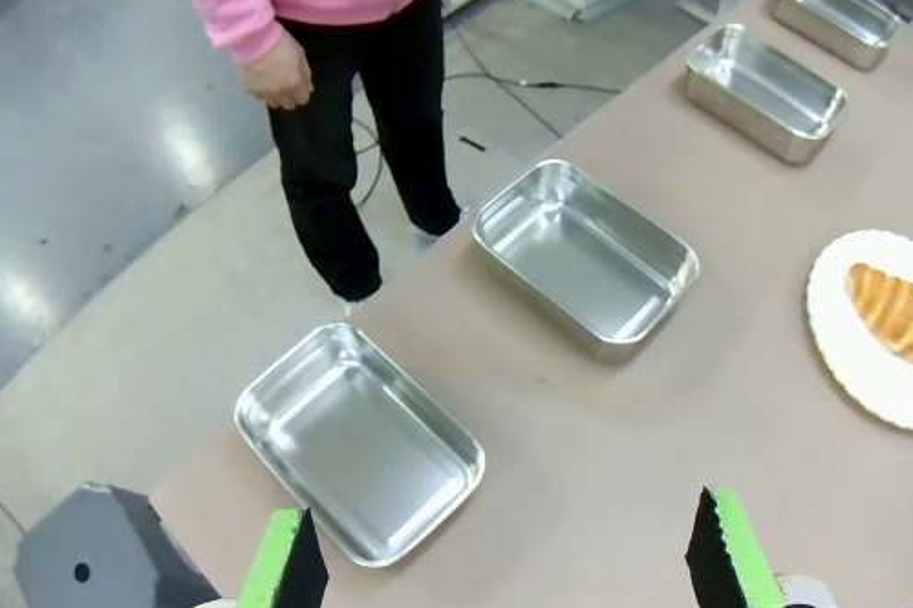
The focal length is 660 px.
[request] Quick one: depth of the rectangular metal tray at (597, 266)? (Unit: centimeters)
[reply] 60.3
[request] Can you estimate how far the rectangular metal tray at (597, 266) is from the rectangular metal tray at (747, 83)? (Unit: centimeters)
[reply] 36.0
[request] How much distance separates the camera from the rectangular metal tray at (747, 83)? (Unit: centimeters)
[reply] 72.5
